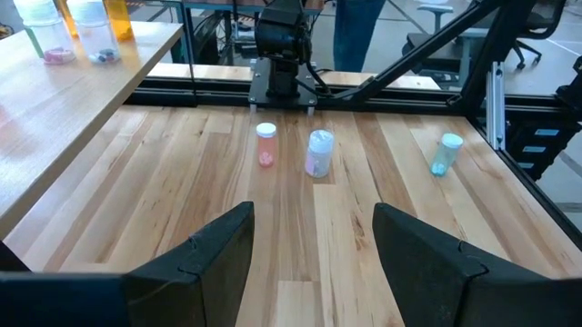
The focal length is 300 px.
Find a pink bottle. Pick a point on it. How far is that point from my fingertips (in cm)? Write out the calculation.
Where the fingertips would meet: at (320, 217), depth ~ 11.0 cm
Pink bottle: at (265, 144), depth ~ 40.4 cm
Forward = object depth - fingertip depth = 40.4 - 11.0 = 29.4 cm
Right of the fingertips ~ -4.8 cm
Down from the fingertips ~ -4.8 cm
Straight-line distance = sqrt(forward**2 + right**2 + down**2) = sqrt(29.4**2 + (-4.8)**2 + (-4.8)**2) = 30.2 cm
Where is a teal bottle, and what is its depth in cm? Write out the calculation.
Location: (445, 155)
Edges: (437, 175), (454, 134)
Span in the image = sqrt((454 - 437)**2 + (175 - 134)**2) = 44 px
Real span ~ 6.5 cm
Distance from the camera = focal length * real span / span in the image = 300 * 6.5 / 44 = 44.3 cm
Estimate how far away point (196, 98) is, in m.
0.542
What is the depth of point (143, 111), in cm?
52.7
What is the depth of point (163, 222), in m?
0.344
